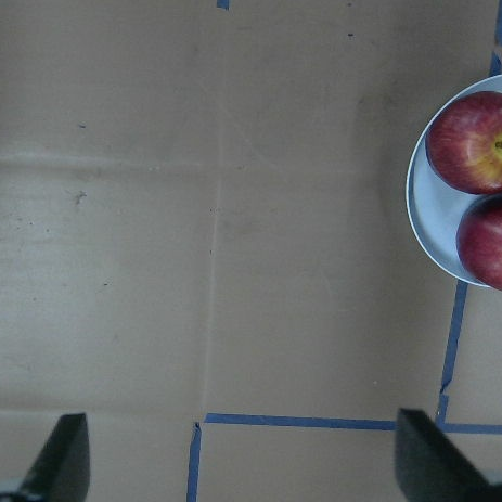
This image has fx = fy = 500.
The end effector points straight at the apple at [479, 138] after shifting 19.1 centimetres to the right and 11.0 centimetres up.
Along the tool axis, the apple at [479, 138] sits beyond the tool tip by 22.2 centimetres.
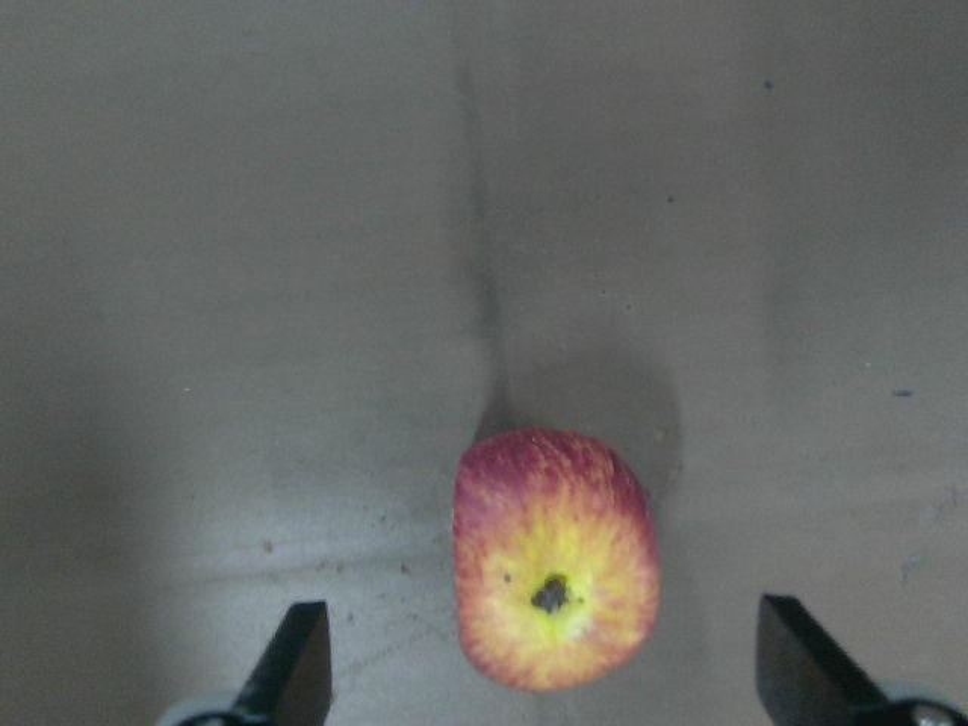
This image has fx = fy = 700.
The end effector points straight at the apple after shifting 0.6 centimetres to the right and 0.6 centimetres up.
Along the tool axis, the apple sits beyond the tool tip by 2.1 centimetres.
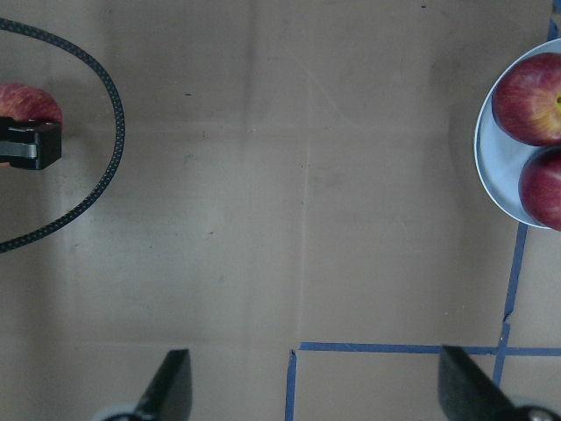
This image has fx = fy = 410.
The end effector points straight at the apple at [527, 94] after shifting 19.0 centimetres to the right and 13.3 centimetres up.
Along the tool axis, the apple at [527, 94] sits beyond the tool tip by 19.2 centimetres.
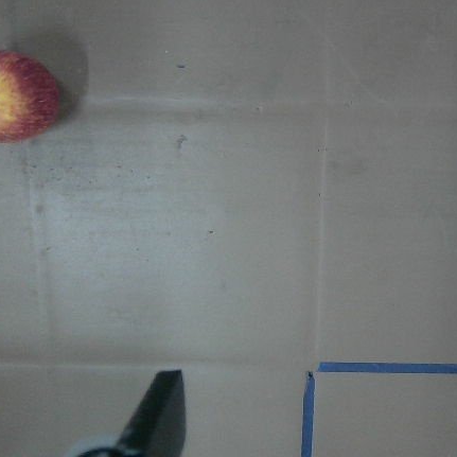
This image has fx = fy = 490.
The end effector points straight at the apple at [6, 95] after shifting 21.7 centimetres to the left and 11.2 centimetres up.
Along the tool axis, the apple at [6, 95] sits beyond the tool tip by 20.3 centimetres.
